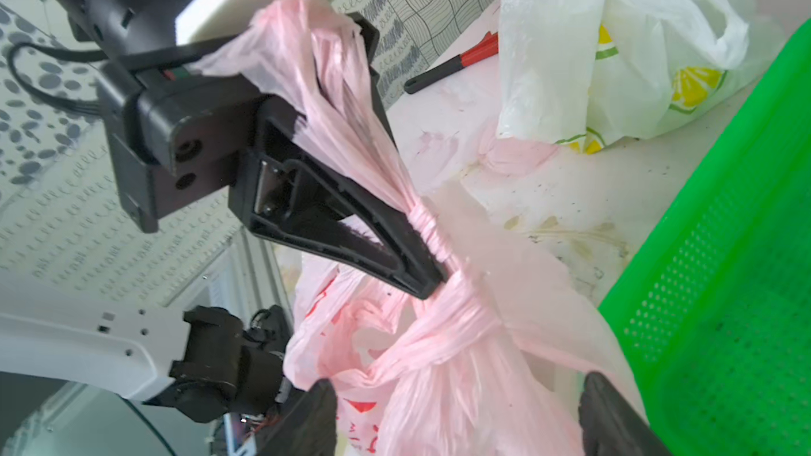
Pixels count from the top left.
> Are my fingertips within 200 mm of the white bag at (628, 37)?
(1) Yes
(2) No
(2) No
